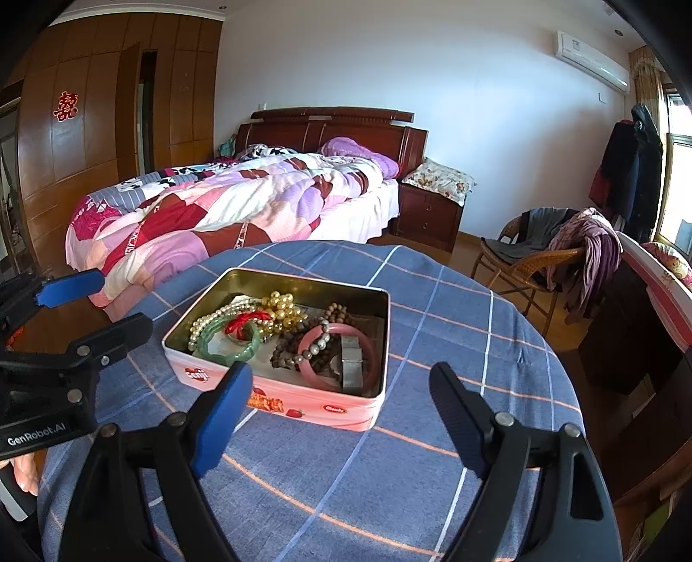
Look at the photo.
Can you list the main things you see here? Tin of jewelry, table, bed, nightstand, chair, clothes, air conditioner, grippers
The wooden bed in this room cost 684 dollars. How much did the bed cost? The bed cost 684 dollars.
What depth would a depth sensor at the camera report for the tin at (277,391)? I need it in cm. Approx. 18.3 centimetres.
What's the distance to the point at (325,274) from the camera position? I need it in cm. Approx. 38.7 centimetres.
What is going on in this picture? Black and blue gripper jaws are held over a table with a blue plaid cloth, where an open tin holds beads and bangles, with an unmade bed behind it.
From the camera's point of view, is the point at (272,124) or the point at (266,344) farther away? The point at (272,124).
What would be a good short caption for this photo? Tin of bracelets on a bedroom table
